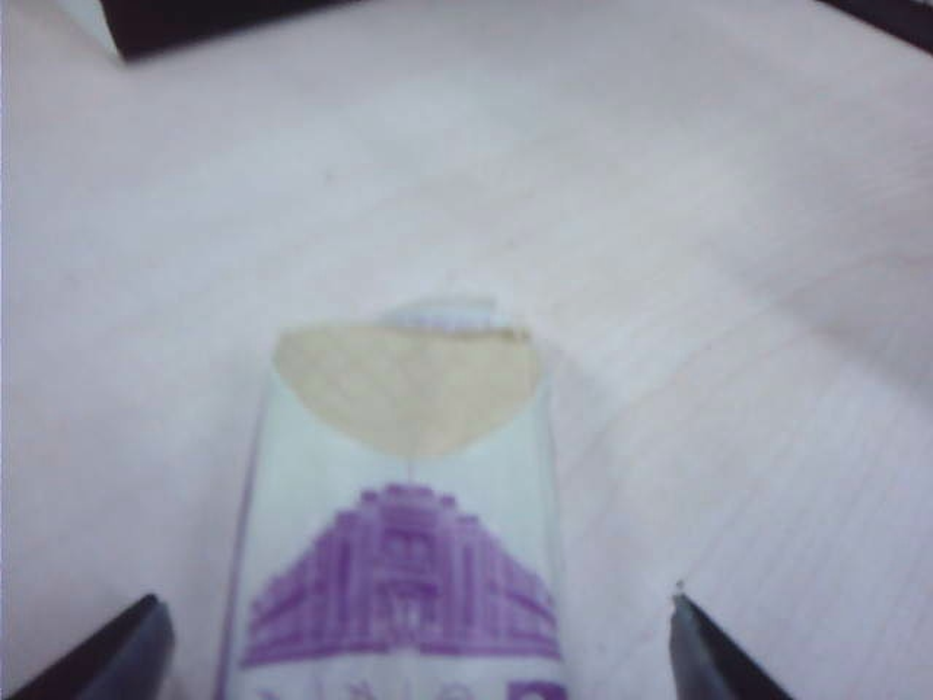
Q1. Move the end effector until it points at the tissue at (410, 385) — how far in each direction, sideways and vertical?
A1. left by 3 millimeters and up by 17 millimeters

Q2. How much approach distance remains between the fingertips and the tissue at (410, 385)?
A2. roughly 36 millimeters

